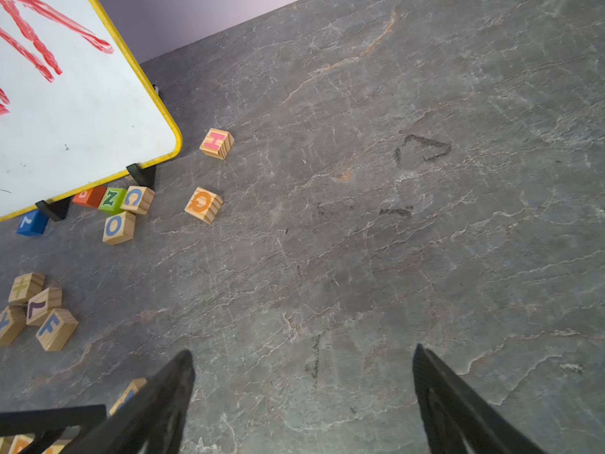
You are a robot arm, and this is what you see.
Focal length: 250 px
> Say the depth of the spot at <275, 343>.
roughly 218mm
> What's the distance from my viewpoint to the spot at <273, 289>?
roughly 235mm
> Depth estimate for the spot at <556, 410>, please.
roughly 159mm
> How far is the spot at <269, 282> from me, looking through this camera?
roughly 239mm
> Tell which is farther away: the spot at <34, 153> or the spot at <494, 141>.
the spot at <34, 153>
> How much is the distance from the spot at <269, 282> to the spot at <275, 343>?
roughly 50mm
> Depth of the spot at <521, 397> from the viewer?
roughly 165mm
